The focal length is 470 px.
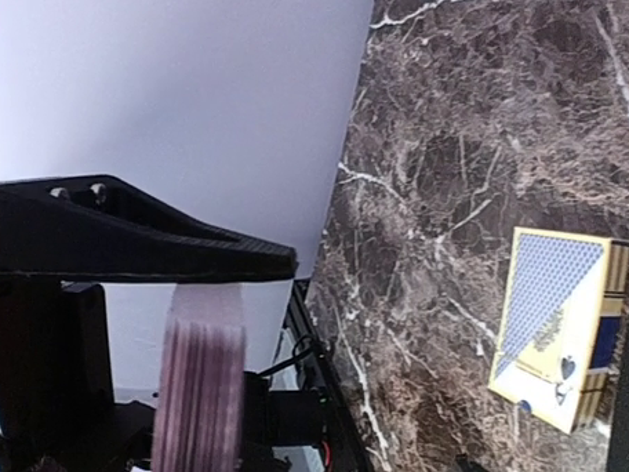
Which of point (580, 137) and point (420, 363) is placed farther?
point (420, 363)

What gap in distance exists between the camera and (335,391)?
48.2cm

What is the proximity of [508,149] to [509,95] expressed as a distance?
0.114 feet

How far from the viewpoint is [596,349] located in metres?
0.184

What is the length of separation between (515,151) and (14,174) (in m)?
0.522

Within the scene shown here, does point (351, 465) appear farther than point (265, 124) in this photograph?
No

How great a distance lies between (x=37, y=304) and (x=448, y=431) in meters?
0.277

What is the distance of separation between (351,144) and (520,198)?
271mm

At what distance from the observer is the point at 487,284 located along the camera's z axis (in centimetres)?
28.6

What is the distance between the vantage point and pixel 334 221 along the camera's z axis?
0.544 metres

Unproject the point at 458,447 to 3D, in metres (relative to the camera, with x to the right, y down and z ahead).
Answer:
(0.101, 0.141, 0.289)

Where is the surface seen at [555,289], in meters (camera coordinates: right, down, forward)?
(0.117, 0.024, 0.209)

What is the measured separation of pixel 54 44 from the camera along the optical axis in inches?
17.14

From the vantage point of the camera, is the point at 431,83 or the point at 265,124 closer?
the point at 431,83

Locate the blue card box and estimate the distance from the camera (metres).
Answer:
(556,323), 0.205 metres

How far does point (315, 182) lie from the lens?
591 millimetres

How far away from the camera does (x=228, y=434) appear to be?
0.254ft

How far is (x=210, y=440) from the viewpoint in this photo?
0.077 meters
